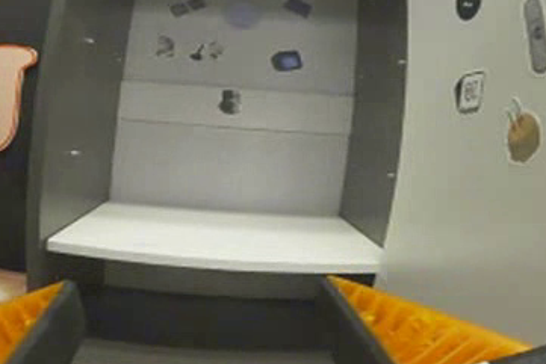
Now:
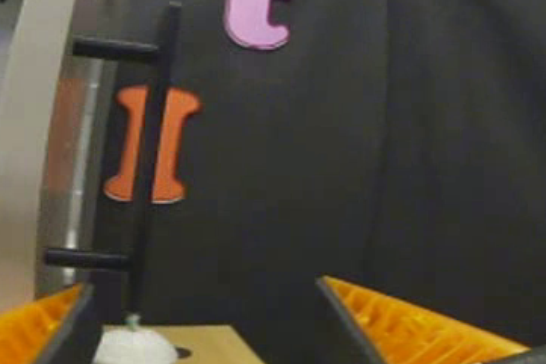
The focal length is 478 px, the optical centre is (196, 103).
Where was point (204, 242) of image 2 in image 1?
hidden
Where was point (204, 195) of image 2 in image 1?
hidden
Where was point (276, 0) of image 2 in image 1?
out of view
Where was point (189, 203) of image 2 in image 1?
hidden
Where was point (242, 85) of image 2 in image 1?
hidden
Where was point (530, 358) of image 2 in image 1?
on the gripper
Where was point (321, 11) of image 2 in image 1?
out of view
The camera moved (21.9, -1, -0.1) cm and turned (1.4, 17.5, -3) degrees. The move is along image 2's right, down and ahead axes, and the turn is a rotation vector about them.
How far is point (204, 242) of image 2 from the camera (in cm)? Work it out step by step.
Same point in image 1: hidden, so can't triangulate
Depth ~ 106.9 cm
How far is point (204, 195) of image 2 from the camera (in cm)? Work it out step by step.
Same point in image 1: hidden, so can't triangulate
Depth ~ 108.3 cm
